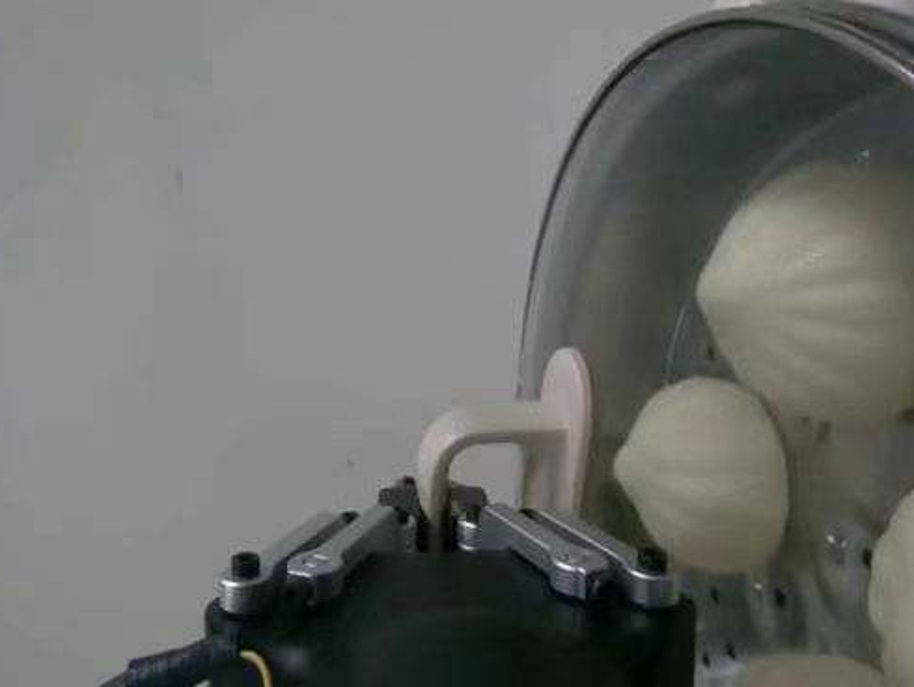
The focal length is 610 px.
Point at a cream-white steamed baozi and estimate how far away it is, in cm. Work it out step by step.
Pixel: (700, 458)
Opposite edges: (642, 518), (778, 436)
Apparent size = √((778 − 642)² + (518 − 436)²) = 159 px
Physical size ≈ 6.1 cm
Distance = focal length × physical size ÷ apparent size = 610 × 6.1 ÷ 159 = 23.4 cm
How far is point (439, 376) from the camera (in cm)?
50.9
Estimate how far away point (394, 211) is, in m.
0.489
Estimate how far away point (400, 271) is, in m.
0.496
